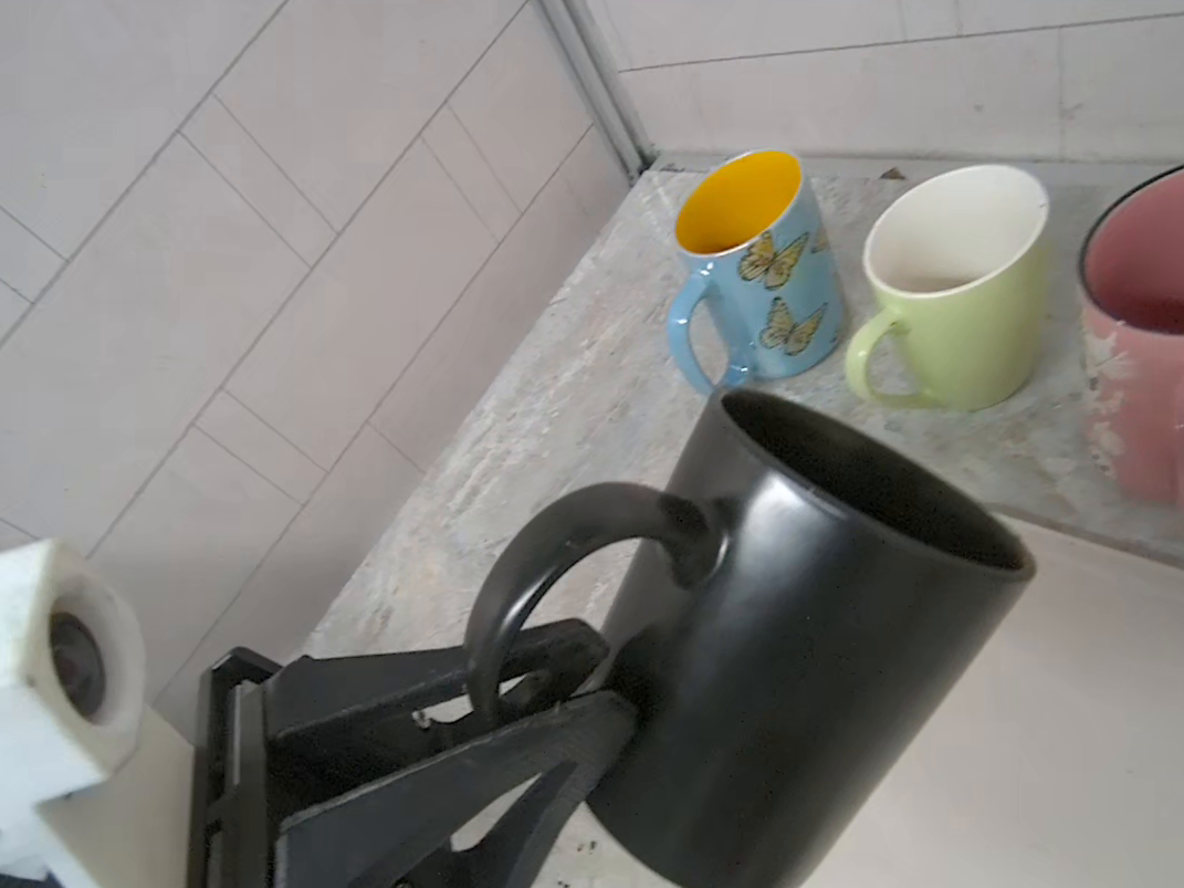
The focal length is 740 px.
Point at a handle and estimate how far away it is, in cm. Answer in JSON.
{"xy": [606, 514], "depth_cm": 14.4}
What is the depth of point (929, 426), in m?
0.45
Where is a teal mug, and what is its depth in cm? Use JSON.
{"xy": [753, 248], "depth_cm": 43.6}
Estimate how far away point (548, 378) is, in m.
0.67
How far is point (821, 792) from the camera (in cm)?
16.7
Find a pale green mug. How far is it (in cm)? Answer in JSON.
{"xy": [944, 303], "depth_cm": 36.3}
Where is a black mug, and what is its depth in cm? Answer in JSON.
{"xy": [827, 580], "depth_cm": 14.8}
